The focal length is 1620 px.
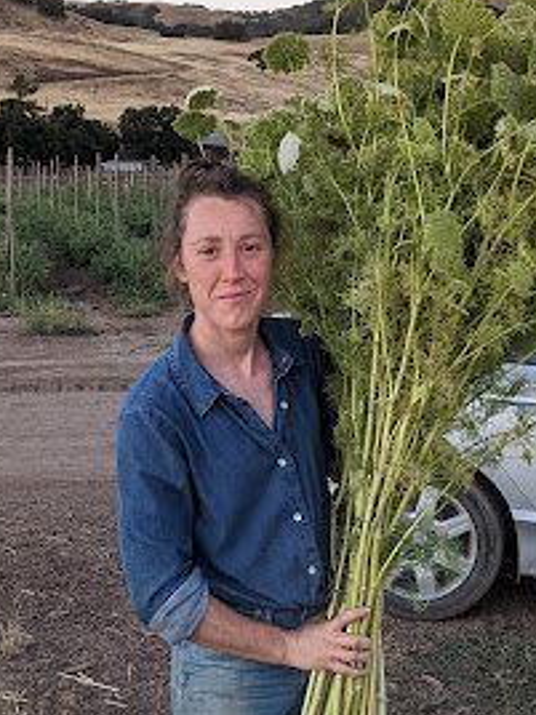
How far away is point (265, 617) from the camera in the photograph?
2.88m

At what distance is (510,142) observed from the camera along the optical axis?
2.68 metres

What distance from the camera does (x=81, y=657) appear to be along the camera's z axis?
6.17 meters

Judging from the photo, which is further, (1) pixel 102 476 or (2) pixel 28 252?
(2) pixel 28 252

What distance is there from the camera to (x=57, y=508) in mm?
8476

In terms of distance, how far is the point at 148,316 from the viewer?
20024 mm

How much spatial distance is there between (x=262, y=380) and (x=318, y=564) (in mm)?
349

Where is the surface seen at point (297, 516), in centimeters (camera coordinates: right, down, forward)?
(5, 28, 287)

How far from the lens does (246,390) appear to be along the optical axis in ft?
9.39

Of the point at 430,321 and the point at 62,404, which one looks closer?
the point at 430,321

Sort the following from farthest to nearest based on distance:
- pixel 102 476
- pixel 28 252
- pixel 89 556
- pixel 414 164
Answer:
pixel 28 252, pixel 102 476, pixel 89 556, pixel 414 164

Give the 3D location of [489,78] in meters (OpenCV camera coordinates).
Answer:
(0.37, -0.46, 2.73)

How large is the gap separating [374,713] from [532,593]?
443 cm

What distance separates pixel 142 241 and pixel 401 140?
24.0 metres

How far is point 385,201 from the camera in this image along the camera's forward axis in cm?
277

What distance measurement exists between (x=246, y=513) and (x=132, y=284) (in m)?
19.5

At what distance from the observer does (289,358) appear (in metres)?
2.96

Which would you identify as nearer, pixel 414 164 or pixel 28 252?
pixel 414 164

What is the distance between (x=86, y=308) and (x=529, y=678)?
15141 mm

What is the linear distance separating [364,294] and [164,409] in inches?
15.4

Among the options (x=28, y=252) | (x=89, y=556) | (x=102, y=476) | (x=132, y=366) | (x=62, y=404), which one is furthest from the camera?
(x=28, y=252)

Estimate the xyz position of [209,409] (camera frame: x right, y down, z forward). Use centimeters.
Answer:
(-10, 9, 279)

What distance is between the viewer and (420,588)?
670 cm
